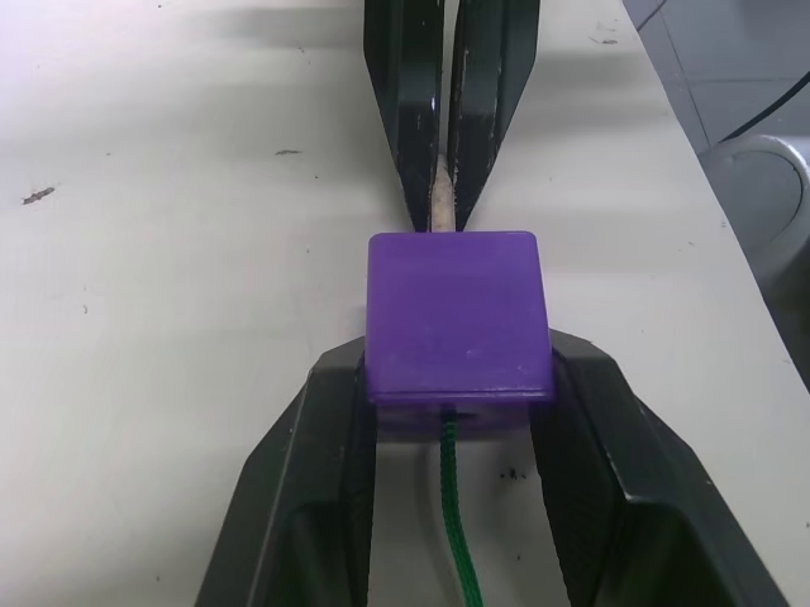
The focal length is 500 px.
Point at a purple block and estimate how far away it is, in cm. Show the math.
Position in the image: (458, 318)
Endpoints: (366, 334), (549, 334)
Size in pixels = 549 − 366 = 183 px
Actual size ≈ 2.9 cm
Distance = focal length × actual size / size in pixels = 500 × 2.9 / 183 = 7.9 cm
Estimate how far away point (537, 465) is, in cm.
8.4
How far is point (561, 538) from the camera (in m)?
0.074
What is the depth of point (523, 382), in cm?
7.3
